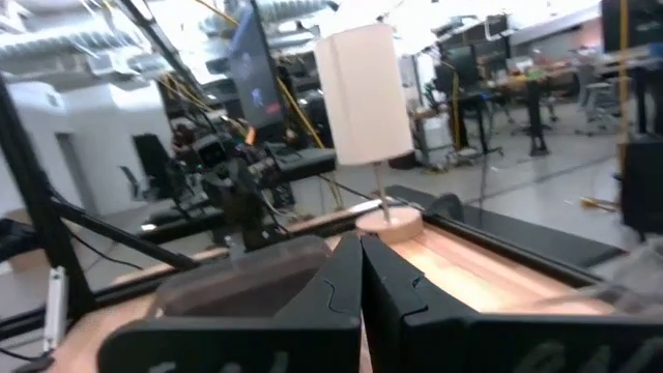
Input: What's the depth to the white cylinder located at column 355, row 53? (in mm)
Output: 589 millimeters
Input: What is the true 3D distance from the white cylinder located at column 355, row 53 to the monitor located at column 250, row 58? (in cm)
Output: 72.0 centimeters
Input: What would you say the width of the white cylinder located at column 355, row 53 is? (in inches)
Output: 5.8 inches
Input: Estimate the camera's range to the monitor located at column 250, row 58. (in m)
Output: 1.190 meters
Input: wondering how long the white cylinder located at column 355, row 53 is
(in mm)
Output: 235 millimeters
